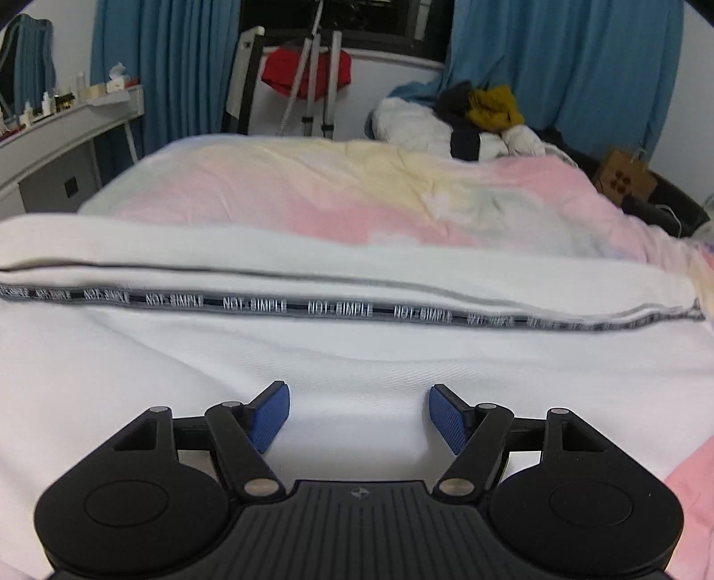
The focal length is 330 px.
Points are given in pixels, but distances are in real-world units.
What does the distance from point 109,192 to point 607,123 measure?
2057 mm

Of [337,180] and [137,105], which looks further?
[137,105]

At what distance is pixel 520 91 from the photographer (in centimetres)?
118.8

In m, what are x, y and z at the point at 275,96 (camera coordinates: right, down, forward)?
(-0.402, -1.008, 1.312)

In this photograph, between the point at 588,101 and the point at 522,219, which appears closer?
the point at 522,219

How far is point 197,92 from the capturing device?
1.286m

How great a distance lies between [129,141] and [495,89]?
68.11 inches

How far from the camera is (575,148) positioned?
1.344 meters

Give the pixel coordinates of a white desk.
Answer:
(54, 134)

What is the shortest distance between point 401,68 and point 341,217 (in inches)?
52.33

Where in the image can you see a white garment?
(357, 348)

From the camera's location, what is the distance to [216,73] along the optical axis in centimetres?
120.2

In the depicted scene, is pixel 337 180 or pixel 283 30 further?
pixel 283 30

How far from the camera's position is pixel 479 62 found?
3.536ft

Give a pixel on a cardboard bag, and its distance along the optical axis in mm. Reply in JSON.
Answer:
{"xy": [627, 181], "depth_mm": 1155}

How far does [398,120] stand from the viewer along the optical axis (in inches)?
39.68

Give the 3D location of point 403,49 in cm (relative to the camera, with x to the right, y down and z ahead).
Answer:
(19.7, -122.5, 121.5)

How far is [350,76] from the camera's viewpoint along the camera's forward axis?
4.144ft

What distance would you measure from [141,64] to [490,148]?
1.749 metres

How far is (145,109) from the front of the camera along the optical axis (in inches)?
50.15
